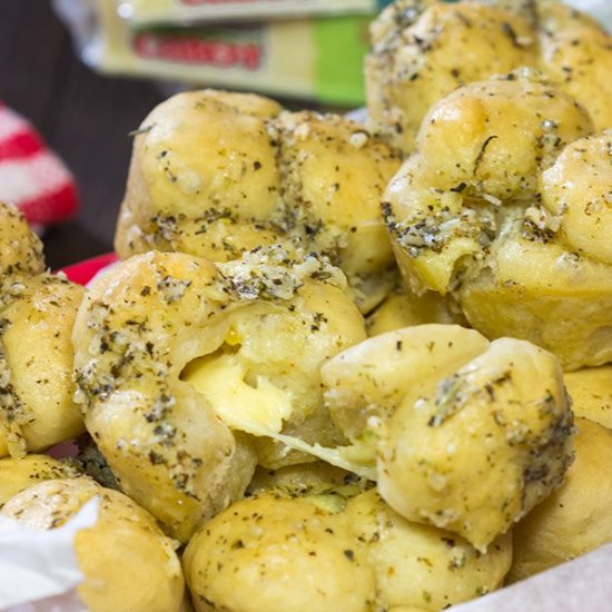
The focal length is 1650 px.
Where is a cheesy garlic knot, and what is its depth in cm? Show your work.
Position in the image: (207, 373)
Opposite edges: (107, 460), (336, 268)
Span in the image = √((336 − 107)² + (460 − 268)²) = 299 px
True span ≈ 6.2 cm
Distance = focal length × true span / span in the image = 1650 × 6.2 / 299 = 34.2 cm
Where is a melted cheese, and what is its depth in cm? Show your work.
Position in the image: (259, 408)
Opposite edges: (188, 366), (375, 477)
Span in the image = √((375 − 188)² + (477 − 366)²) = 217 px
True span ≈ 4.6 cm
Distance = focal length × true span / span in the image = 1650 × 4.6 / 217 = 35.0 cm
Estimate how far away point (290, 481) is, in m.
0.35
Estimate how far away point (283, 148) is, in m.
0.40
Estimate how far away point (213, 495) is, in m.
0.34
